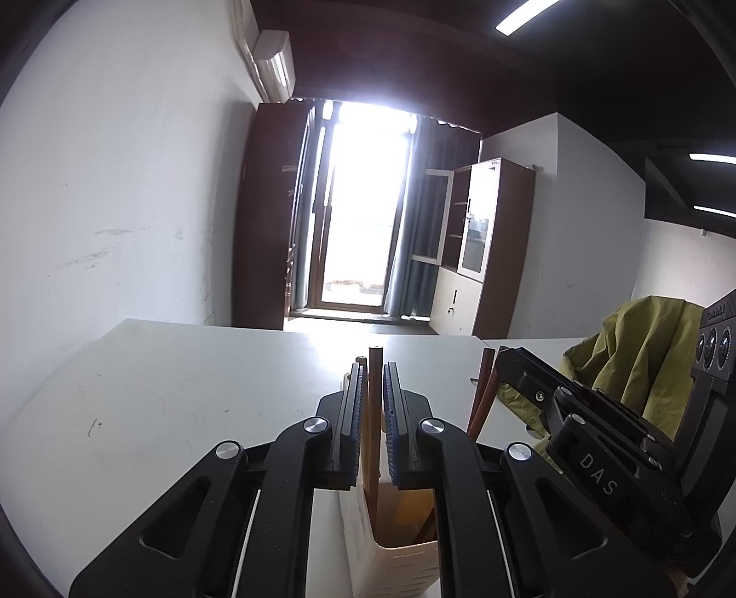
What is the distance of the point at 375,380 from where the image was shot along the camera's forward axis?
127 millimetres

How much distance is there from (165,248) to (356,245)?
8.107 feet

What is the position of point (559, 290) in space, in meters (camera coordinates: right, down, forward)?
(1.614, -0.127, 2.064)

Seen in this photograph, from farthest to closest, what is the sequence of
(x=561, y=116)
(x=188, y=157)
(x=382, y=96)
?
(x=382, y=96) > (x=561, y=116) > (x=188, y=157)

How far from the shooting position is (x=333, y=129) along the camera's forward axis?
2806mm

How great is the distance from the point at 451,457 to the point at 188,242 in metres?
1.490

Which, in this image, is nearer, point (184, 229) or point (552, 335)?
point (184, 229)

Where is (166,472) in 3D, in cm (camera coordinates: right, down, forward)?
(-27.9, 22.8, 25.6)

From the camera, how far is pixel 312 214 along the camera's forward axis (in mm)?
3018

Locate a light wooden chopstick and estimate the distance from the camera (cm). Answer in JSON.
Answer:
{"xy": [375, 368], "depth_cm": 12.9}

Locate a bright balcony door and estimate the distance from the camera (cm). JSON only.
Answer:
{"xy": [364, 207], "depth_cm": 314.9}

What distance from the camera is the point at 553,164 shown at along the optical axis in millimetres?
1811

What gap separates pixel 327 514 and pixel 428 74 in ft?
10.510

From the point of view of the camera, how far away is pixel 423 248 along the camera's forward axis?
316.4 centimetres

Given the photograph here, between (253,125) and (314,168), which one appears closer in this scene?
(253,125)

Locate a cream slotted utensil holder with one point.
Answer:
(391, 566)

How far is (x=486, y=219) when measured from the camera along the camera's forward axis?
220.2 cm

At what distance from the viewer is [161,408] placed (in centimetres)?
37.0

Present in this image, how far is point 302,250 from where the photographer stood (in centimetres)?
300.1

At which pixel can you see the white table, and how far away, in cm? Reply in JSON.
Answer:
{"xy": [184, 391], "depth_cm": 43.3}

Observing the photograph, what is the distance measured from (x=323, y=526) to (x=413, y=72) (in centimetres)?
319.7
